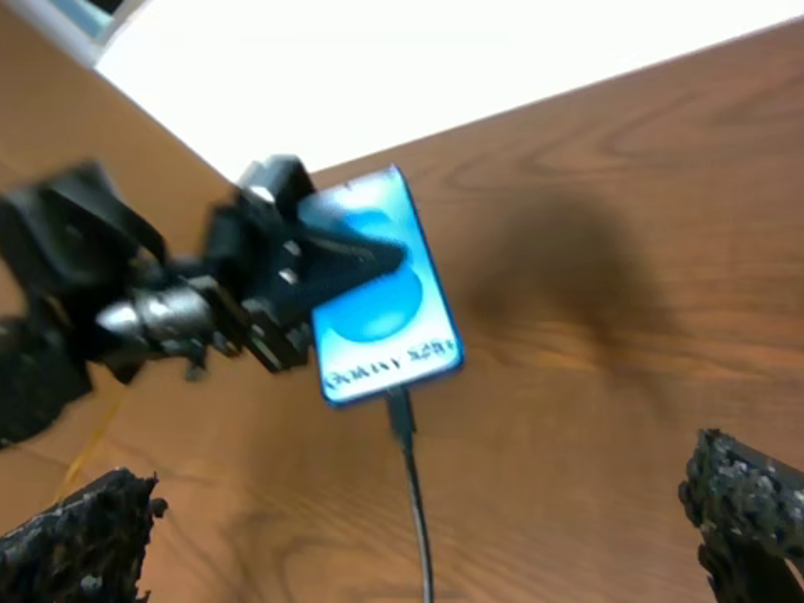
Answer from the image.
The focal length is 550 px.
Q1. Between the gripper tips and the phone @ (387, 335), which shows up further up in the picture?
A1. The phone @ (387, 335)

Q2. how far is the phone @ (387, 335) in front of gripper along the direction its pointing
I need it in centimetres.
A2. 17.5 centimetres

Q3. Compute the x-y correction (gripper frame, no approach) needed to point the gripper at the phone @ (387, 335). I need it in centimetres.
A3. Left 0.5 centimetres / down 6.2 centimetres

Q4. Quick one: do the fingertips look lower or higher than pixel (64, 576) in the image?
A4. Higher

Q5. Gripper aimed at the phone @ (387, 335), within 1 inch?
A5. No

